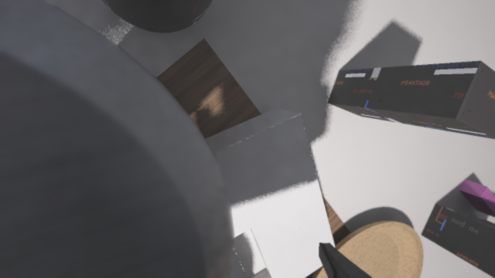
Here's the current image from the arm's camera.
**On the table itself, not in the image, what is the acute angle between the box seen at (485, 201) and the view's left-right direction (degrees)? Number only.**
37

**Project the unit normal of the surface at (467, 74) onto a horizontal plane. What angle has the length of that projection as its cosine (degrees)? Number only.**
0

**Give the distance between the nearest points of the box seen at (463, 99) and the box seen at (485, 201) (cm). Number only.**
19.8

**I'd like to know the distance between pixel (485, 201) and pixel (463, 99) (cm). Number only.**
26.1

